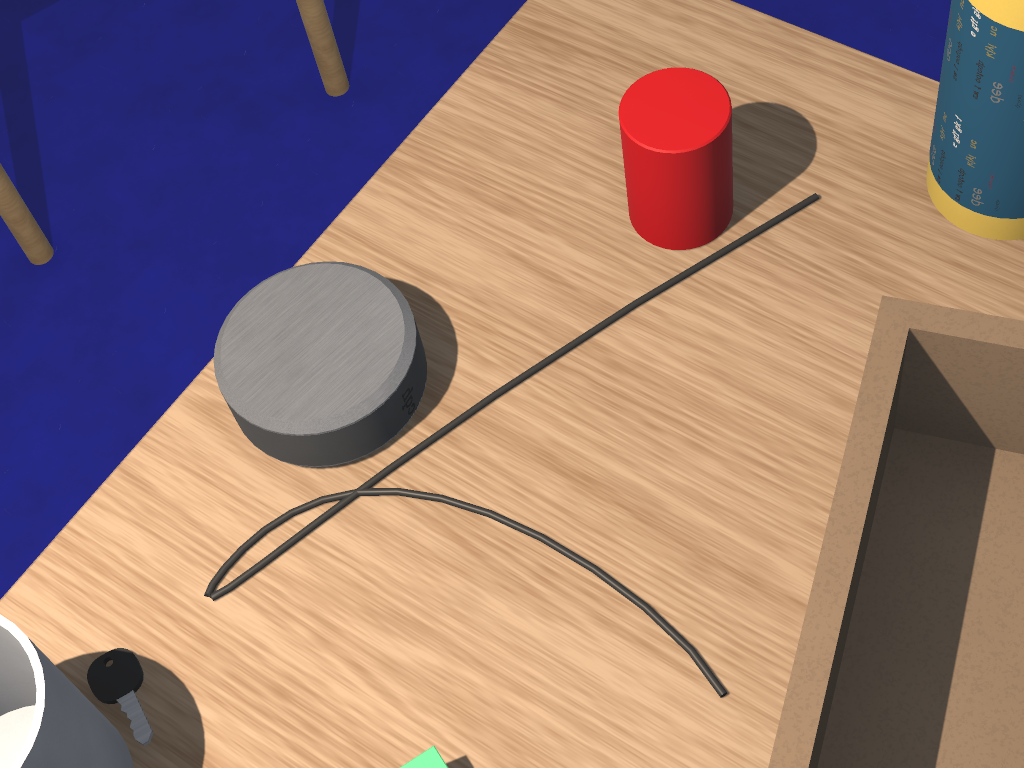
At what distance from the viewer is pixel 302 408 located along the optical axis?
25.19 inches

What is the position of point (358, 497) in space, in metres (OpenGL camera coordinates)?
(-0.063, -0.046, -0.656)

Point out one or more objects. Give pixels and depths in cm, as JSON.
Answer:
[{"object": "key", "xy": [121, 688], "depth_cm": 62.0}]

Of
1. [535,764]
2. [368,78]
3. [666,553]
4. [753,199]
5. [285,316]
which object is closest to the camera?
[535,764]

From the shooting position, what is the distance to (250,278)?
1702 millimetres

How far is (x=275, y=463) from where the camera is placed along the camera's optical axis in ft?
2.196

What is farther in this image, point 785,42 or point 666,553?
point 785,42

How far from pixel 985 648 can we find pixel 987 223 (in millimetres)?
189

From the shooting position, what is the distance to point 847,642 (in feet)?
1.947

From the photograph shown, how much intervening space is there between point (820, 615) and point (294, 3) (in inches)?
60.17

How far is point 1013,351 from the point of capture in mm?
570

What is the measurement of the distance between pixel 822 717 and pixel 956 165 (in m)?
0.254

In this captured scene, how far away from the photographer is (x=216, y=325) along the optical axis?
1.674 metres

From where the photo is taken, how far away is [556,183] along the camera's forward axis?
729 mm

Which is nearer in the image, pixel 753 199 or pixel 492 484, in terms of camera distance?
pixel 492 484

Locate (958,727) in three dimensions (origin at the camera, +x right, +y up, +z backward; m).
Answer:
(0.159, -0.122, -0.572)

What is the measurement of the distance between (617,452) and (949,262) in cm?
16.5

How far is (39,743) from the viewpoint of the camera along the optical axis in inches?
20.52
